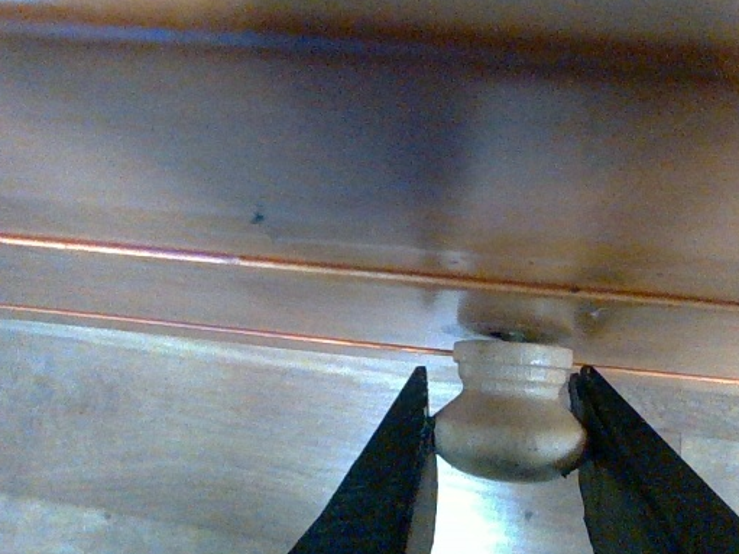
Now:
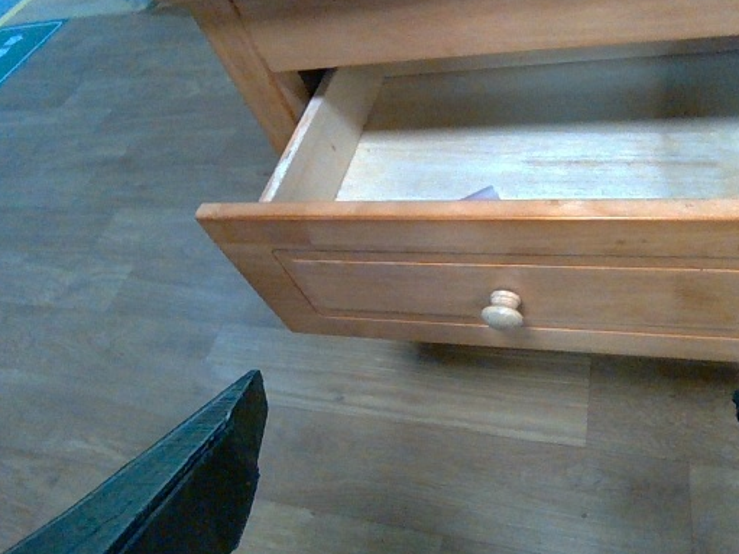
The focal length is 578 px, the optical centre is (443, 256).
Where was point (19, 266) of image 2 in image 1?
out of view
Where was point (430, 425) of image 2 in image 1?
[292, 372]
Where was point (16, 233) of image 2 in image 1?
out of view
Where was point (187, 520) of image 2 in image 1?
on the gripper
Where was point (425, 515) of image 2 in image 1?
[288, 517]
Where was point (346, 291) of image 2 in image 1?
out of view
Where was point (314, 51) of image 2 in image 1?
out of view
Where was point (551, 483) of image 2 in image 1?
hidden
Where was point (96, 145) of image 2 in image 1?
out of view
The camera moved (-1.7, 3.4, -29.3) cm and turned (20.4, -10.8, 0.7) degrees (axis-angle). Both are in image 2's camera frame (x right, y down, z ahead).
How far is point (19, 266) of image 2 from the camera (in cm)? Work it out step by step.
Match in image 1: out of view, so can't triangulate
Depth ~ 104.3 cm
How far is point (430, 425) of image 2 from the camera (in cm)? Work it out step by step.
Match in image 1: (292, 372)
Lens distortion: small
Corrected for the turn = (292, 372) rotated by (-20.4, 10.8, -0.7) degrees = (394, 607)
Parallax in y = 607 - 425 = 182 px
Pixels from centre = 607 - 256 = 351 px
Depth = (focal length * move down - pixels from centre * move ahead) / parallax = (578 * 3.4 - 351 * (-29.3)) / 182 = (1965.2 - (-10284.3)) / 182 = 12249.5 / 182 = 67.3 cm
